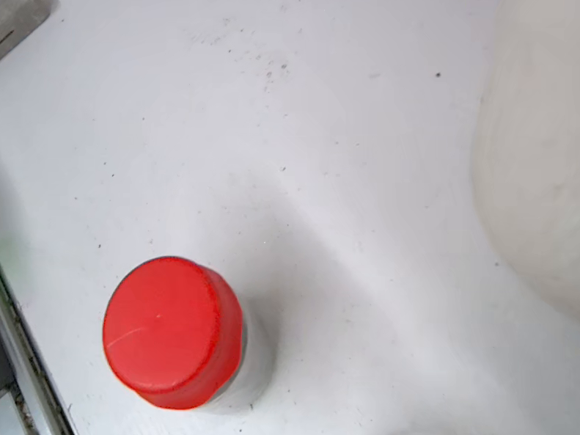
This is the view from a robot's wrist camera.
What is the distance between the camera and the table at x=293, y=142 (m)? Return JSON.
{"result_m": 0.419}
What is the distance between the camera and the red cap (m)? Return JSON.
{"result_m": 0.242}
Does the red cap fit in 0.17 meters of space side to side? Return JSON.
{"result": true}
